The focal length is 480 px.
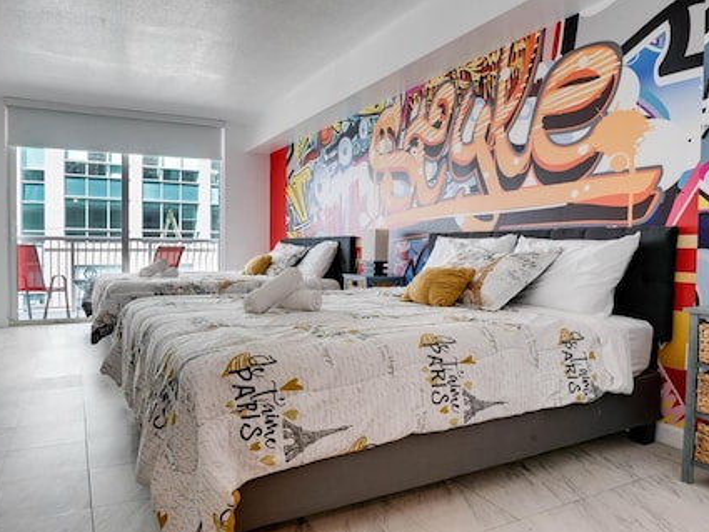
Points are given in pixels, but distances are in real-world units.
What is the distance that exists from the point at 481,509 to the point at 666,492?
0.77 meters

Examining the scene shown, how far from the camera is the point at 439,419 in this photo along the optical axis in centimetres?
173

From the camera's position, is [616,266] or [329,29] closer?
[616,266]

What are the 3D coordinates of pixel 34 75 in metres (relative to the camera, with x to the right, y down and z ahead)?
(-3.11, -1.85, 4.24)

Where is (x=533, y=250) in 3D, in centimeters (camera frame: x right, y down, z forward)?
(97, -9, 278)

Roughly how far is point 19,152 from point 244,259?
3036mm

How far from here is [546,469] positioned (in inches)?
84.4

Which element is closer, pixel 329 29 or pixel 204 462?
pixel 204 462

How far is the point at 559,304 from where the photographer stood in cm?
255

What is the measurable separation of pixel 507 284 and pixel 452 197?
128 centimetres

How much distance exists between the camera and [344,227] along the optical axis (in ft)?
16.4

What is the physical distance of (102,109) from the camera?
536cm

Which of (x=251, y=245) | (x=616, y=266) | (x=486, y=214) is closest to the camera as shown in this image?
(x=616, y=266)

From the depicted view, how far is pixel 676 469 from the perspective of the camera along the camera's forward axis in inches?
87.3

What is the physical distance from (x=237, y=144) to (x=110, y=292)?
11.3 feet

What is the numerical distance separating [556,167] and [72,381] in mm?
3411

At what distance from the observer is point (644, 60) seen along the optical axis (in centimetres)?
257

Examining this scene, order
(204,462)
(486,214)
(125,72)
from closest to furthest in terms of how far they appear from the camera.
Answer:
1. (204,462)
2. (486,214)
3. (125,72)

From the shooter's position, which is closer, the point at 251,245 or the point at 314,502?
the point at 314,502

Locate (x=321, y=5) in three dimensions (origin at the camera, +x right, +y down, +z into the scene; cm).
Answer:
(-23, -176, 317)

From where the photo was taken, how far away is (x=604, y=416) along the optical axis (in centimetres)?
228

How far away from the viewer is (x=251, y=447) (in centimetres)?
134

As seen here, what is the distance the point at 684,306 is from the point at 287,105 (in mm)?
4038
